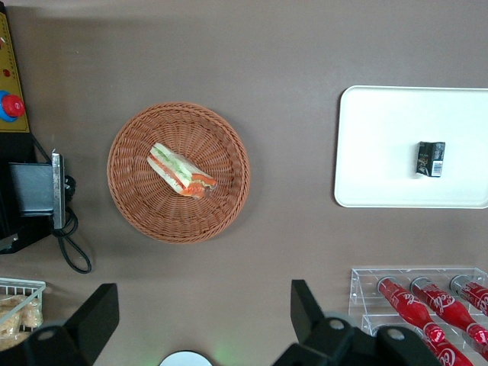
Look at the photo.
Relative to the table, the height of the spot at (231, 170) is 16mm.
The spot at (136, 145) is 16mm above the table.
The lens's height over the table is 654mm.
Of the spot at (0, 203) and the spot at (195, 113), the spot at (0, 203) is higher.
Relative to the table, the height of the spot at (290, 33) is 0mm.
